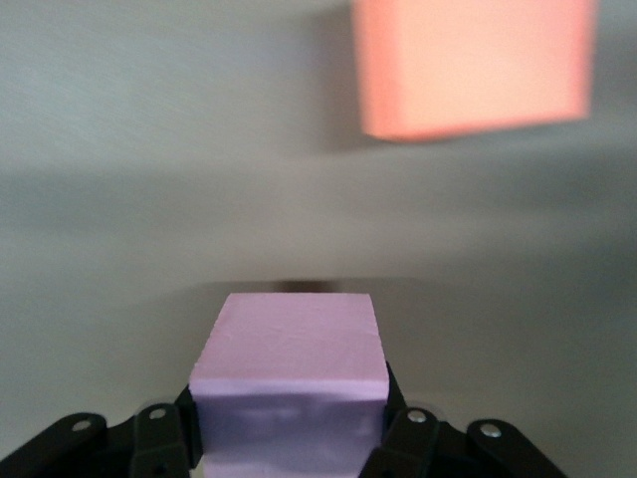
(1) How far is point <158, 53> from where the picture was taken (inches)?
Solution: Point <158, 53> sits about 6.6 in away.
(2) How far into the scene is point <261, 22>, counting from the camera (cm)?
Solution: Its depth is about 16.6 cm.
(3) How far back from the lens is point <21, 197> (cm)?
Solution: It's roughly 18.3 cm from the lens.
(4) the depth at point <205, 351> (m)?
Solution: 0.126 m.
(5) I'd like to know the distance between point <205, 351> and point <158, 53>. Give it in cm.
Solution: approx 13.0 cm
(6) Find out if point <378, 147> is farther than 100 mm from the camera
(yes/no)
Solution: Yes.
